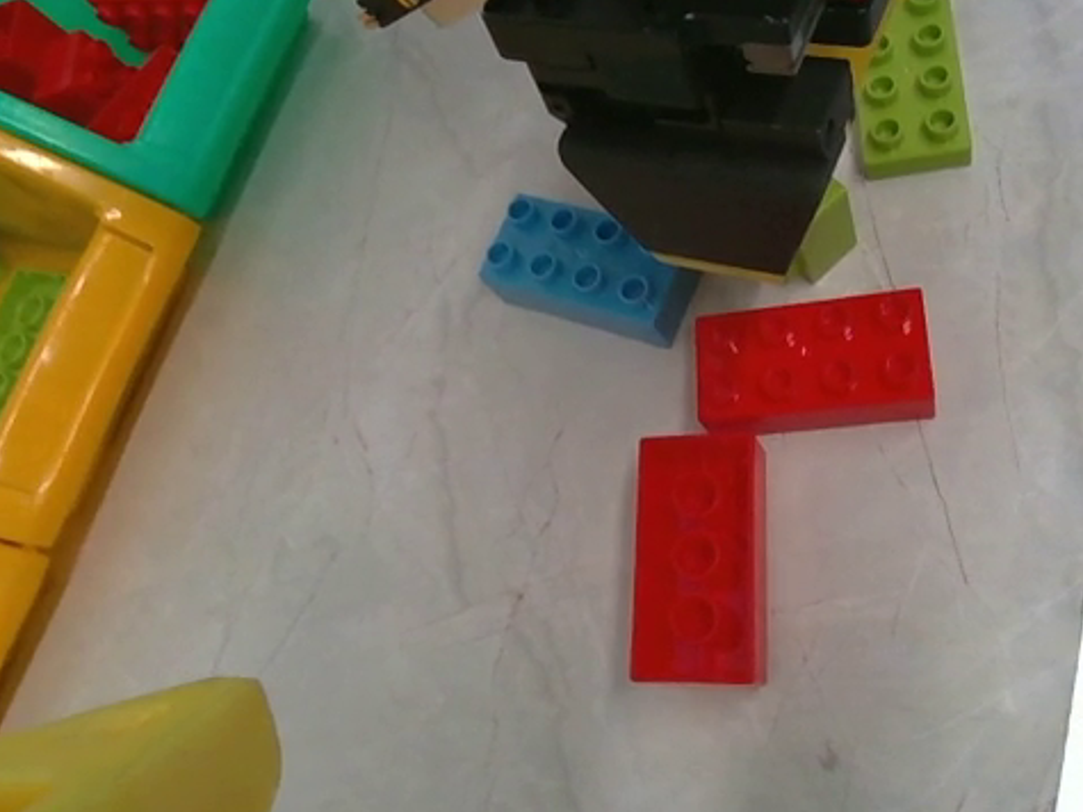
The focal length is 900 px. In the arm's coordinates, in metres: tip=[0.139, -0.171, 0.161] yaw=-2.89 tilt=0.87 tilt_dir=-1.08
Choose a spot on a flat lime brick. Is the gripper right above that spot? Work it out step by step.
Flat lime brick: pixel (915, 76)
Spot straight below the gripper: (845, 734)
Offset right in the image ≈ 0.037 m
Offset up in the image ≈ 0.189 m
Image right, in the arm's axes = (cos(yaw), sin(yaw)) = (cos(-2.89), sin(-2.89)) = (-0.969, -0.249)
Image up, in the arm's axes = (-sin(yaw), cos(yaw)) = (0.249, -0.969)
Move = offset right × image right + offset up × image up = 0.037 × (-0.969, -0.249) + 0.189 × (0.249, -0.969) = (0.011, -0.192) m
New position = tip + move = (0.139, -0.171) + (0.011, -0.192) = (0.150, -0.363) m
Distance to move = √(0.011² + (-0.192)²) = 0.192 m
Lined up (within 0.02 m)? 0.192 ≥ 0.02, so no
